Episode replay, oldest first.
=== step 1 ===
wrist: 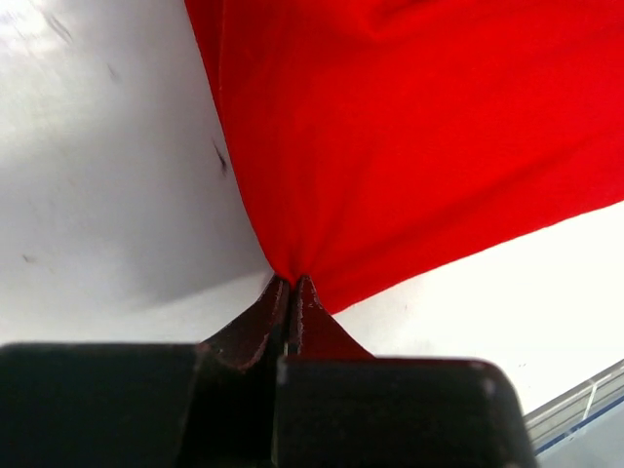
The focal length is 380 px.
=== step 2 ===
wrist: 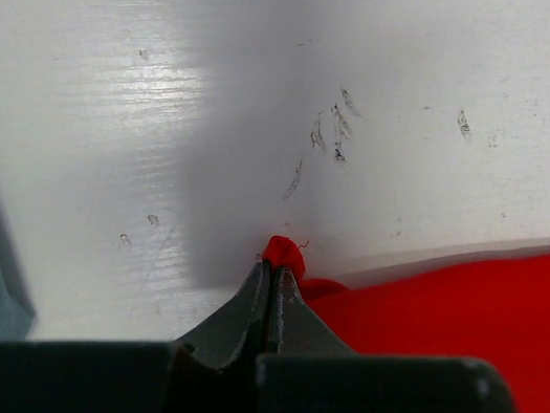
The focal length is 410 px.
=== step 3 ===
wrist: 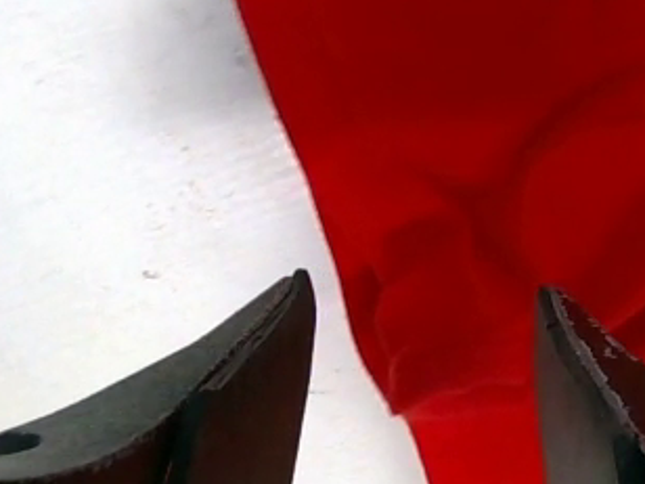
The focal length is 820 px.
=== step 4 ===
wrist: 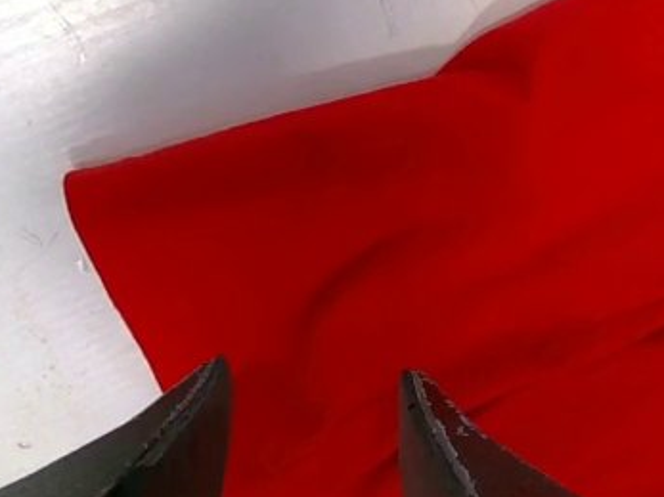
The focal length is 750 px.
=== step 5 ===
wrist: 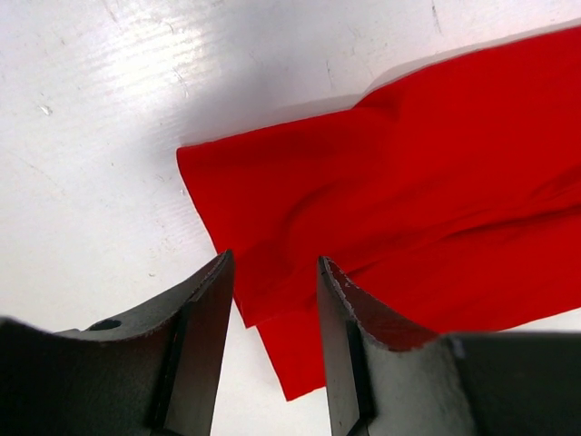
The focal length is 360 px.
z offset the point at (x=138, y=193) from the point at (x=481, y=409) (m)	0.185
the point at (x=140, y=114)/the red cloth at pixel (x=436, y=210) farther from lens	red cloth at pixel (x=436, y=210)
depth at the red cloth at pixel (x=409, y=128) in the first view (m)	0.148
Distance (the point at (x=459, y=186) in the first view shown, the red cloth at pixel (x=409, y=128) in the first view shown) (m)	0.040
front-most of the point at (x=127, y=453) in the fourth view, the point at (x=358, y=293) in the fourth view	point at (x=127, y=453) in the fourth view
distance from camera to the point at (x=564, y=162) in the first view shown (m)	0.185
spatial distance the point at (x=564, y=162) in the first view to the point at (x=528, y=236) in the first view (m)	0.050
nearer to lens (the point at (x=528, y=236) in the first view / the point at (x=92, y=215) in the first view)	point at (x=92, y=215) in the first view
